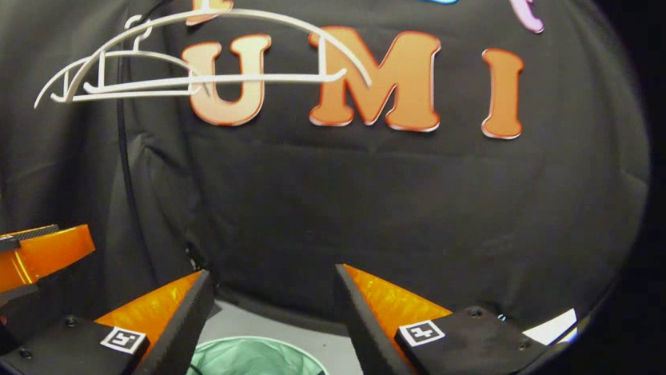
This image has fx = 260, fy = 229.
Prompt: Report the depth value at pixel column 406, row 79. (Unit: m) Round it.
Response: 0.64 m

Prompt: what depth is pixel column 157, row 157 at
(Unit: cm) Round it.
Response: 82 cm

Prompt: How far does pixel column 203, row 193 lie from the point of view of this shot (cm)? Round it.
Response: 84 cm

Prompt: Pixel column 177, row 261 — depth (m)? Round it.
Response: 0.97 m

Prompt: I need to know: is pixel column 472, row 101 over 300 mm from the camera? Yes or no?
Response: yes

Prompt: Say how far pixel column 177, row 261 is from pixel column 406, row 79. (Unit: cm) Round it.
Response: 121 cm

